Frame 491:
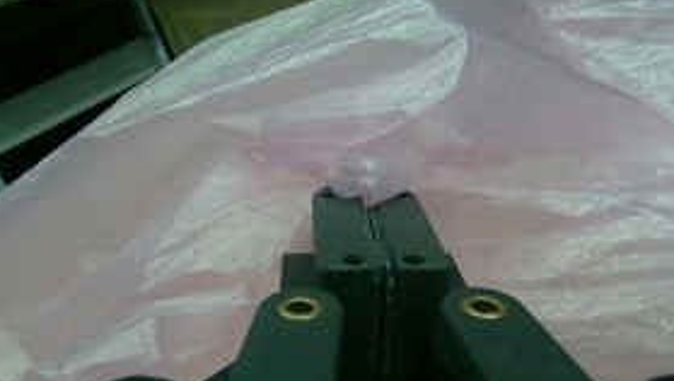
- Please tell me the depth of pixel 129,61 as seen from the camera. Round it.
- Estimated at 7 ft.
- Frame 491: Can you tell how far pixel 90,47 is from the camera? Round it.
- Around 6 ft.
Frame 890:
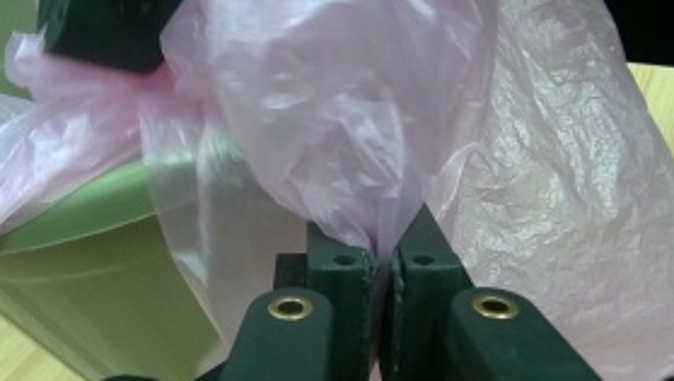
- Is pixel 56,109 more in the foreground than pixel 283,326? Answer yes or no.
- No
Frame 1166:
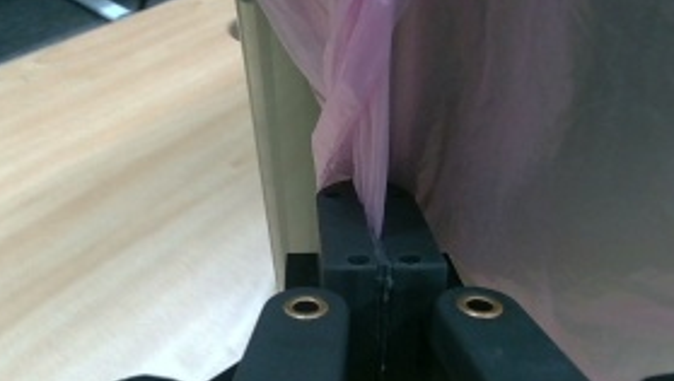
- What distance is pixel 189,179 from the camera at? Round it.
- 1 ft from the camera.
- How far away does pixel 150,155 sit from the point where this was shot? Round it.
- Its depth is about 1 ft.
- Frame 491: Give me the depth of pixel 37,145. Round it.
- 7 ft.
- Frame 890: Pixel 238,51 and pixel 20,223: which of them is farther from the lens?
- Probably pixel 20,223.
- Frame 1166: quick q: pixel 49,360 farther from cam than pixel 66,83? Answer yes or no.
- No
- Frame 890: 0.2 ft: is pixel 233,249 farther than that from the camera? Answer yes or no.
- Yes
